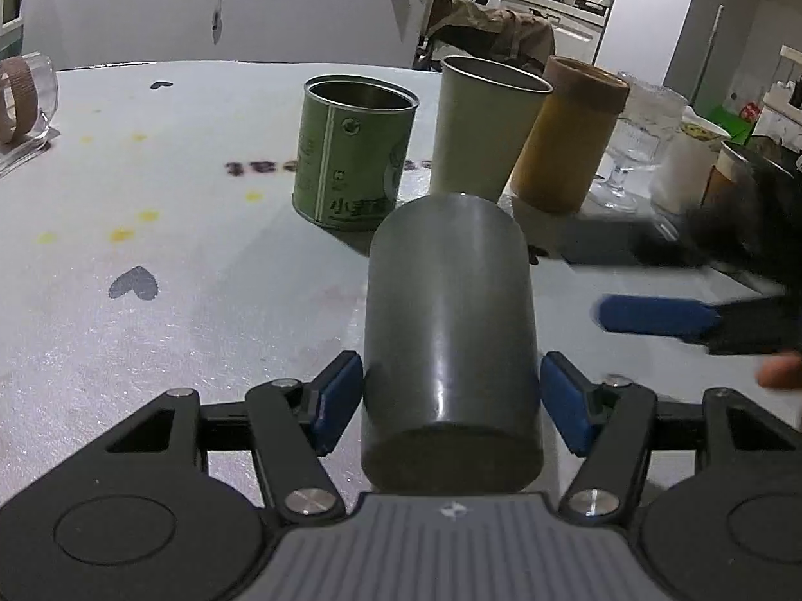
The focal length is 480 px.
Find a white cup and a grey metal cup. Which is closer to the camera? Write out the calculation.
White cup: at (490, 104), depth ≈ 31.7 cm
Grey metal cup: at (451, 354), depth ≈ 12.4 cm
Depths: 12.4 < 31.7
Closer to the camera: grey metal cup
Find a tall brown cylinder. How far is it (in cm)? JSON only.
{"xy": [561, 154], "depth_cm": 38.6}
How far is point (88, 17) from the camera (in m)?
0.843
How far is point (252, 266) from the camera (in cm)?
25.8
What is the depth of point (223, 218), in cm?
28.9
